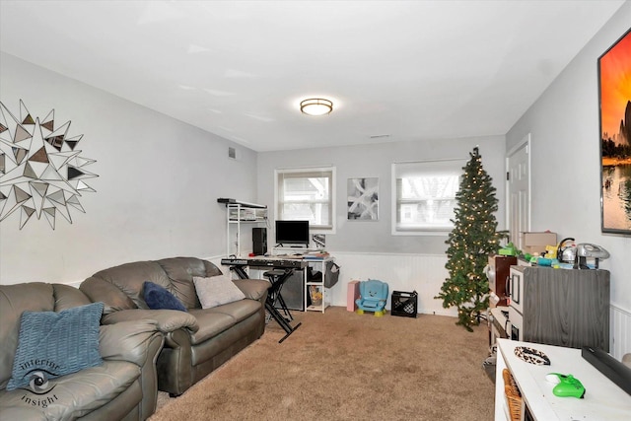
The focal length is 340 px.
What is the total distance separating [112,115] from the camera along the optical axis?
3.21 m

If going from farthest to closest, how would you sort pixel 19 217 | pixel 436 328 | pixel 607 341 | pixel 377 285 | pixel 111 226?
1. pixel 377 285
2. pixel 436 328
3. pixel 111 226
4. pixel 19 217
5. pixel 607 341

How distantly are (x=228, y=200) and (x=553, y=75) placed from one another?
3.88m

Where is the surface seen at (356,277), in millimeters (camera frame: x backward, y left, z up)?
(-5336, -650, -1066)

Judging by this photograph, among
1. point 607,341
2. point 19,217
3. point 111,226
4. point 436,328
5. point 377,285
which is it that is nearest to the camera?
point 607,341

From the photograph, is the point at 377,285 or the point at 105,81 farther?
the point at 377,285

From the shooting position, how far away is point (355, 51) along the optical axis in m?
2.41

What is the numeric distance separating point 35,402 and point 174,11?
2211mm

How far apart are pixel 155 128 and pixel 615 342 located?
14.0 ft

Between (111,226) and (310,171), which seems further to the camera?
(310,171)

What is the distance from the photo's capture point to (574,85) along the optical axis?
97.4 inches

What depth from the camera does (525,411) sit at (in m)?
1.49

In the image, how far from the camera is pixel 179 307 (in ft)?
9.87

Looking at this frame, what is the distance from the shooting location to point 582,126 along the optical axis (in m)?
2.32

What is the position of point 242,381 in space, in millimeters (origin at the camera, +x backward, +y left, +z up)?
(-2848, 623, -1447)

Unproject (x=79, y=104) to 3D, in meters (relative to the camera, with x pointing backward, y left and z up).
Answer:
(-2.92, 2.06, 0.93)

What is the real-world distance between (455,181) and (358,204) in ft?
4.91

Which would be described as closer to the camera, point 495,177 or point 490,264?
point 490,264

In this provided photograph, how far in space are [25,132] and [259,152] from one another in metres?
3.64

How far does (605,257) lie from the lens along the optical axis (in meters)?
1.97

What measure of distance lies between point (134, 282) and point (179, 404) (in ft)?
3.74

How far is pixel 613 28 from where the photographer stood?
196 cm

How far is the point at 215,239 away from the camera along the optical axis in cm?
470
